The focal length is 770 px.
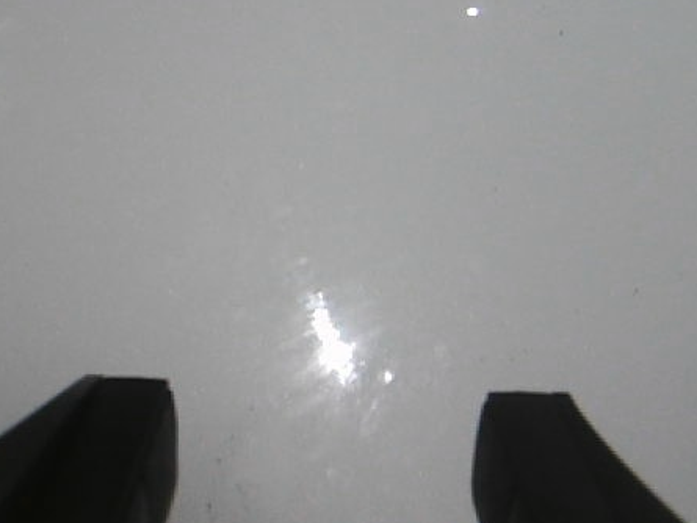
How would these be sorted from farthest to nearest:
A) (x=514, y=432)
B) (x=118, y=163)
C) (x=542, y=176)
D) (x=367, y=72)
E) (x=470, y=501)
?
(x=367, y=72) → (x=118, y=163) → (x=542, y=176) → (x=470, y=501) → (x=514, y=432)

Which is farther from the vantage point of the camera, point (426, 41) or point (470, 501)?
point (426, 41)

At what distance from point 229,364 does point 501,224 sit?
0.164 metres

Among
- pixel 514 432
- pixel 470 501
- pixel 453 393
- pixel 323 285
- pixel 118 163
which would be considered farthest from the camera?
pixel 118 163

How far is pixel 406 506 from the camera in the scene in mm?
334

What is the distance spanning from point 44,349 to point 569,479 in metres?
0.352

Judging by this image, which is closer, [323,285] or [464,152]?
[323,285]

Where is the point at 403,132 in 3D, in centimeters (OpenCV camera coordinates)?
(3.3, -7.8, 46.6)

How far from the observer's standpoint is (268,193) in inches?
17.53

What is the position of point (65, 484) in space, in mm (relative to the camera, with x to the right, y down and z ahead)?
(-33, 26, 90)

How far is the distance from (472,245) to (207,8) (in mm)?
279

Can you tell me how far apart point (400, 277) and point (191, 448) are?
13.6 centimetres

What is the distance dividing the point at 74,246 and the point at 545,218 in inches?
10.35

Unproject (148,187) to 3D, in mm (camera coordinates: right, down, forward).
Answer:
(-119, -44, 455)

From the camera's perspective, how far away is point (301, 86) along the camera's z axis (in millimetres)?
497

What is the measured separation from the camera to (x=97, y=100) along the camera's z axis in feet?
1.652

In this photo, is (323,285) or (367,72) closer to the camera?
(323,285)

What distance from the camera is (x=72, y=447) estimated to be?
9.7 cm

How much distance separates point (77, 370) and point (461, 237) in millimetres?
211

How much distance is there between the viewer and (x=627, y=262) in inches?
15.74

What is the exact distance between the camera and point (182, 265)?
16.48 inches

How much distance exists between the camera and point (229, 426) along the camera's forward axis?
361 millimetres

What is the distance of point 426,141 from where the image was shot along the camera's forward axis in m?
0.460
